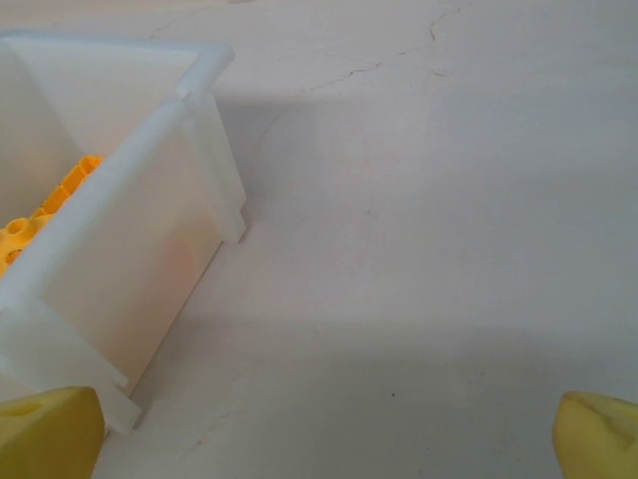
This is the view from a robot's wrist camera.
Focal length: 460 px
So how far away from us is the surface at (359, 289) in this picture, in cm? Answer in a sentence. The z-distance from the camera to the surface at (359, 289) is 19.1 cm.
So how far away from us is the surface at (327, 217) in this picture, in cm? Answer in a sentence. The z-distance from the camera to the surface at (327, 217) is 21.9 cm.
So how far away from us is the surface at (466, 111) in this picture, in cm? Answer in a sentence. The z-distance from the camera to the surface at (466, 111) is 25.9 cm.
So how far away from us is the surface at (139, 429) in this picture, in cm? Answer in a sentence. The z-distance from the camera to the surface at (139, 429) is 16.4 cm.
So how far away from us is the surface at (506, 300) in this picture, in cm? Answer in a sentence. The z-distance from the camera to the surface at (506, 300) is 18.0 cm.
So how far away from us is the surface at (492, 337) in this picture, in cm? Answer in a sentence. The z-distance from the camera to the surface at (492, 337) is 17.0 cm.
